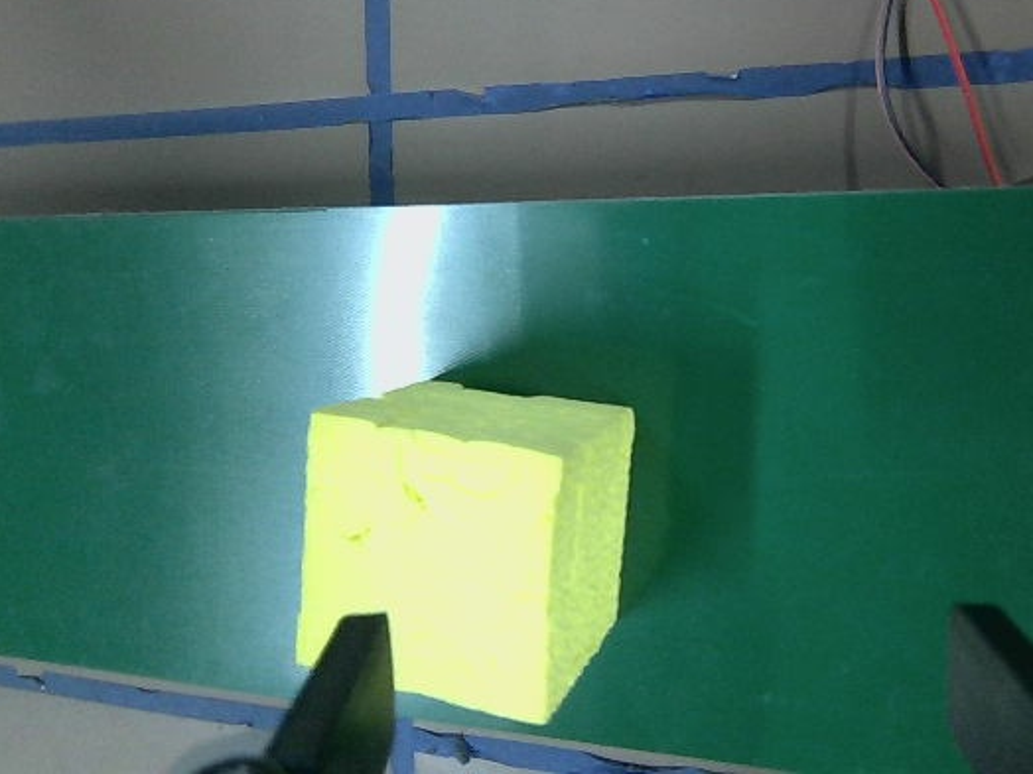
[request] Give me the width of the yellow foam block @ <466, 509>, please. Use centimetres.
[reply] about 7.9 centimetres
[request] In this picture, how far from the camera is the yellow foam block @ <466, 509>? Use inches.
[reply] about 8.0 inches
